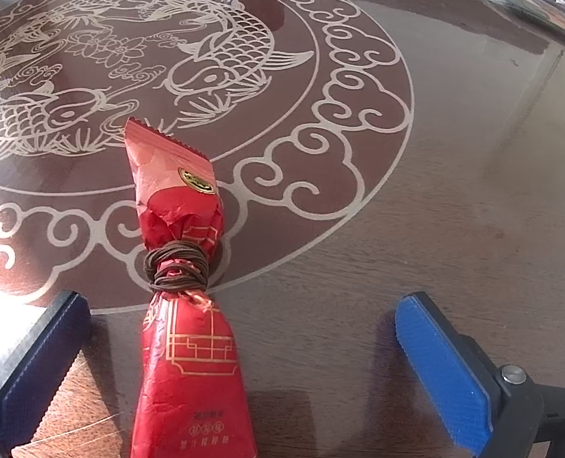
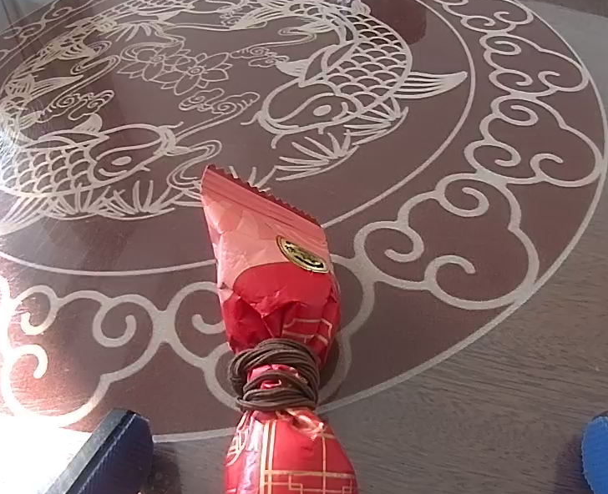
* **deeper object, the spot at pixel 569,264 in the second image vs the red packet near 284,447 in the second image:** the spot at pixel 569,264 in the second image
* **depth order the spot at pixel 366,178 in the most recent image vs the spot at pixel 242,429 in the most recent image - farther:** the spot at pixel 366,178 in the most recent image
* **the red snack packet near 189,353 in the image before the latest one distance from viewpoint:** 8.1 cm
